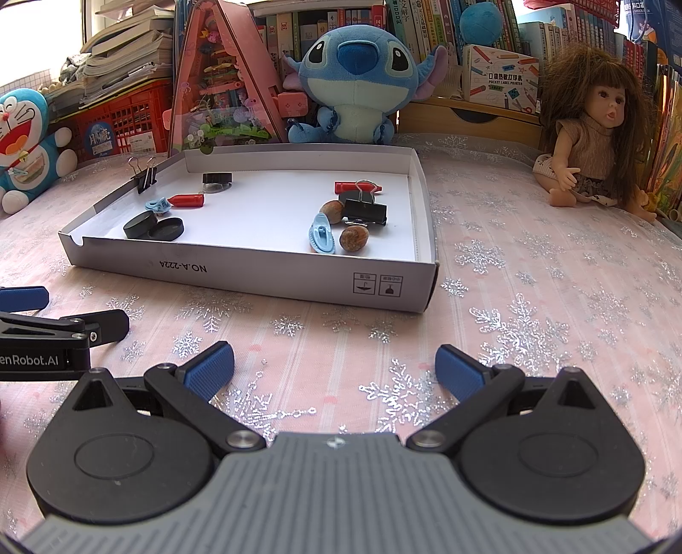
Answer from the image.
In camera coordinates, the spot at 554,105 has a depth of 12.1 in.
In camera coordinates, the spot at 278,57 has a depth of 16.7 in.
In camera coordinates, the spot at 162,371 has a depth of 3.2 in.
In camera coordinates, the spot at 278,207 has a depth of 11.1 in.
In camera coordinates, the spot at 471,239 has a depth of 9.5 in.
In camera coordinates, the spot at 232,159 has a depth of 14.5 in.
